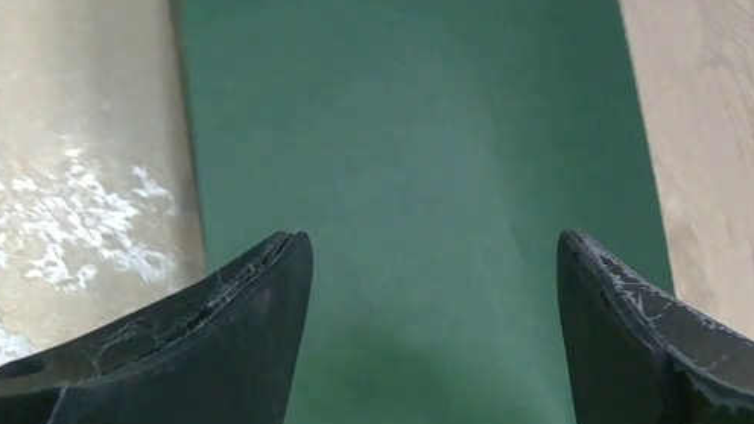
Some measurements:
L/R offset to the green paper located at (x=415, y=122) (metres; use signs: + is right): -0.015
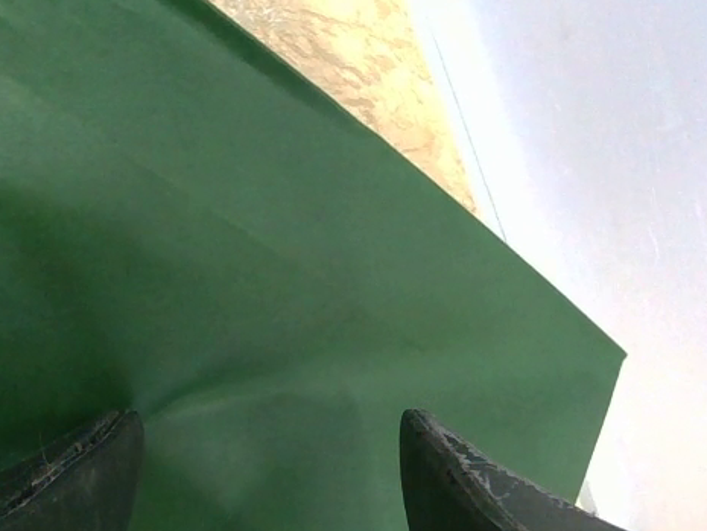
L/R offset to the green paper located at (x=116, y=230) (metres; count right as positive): -0.033
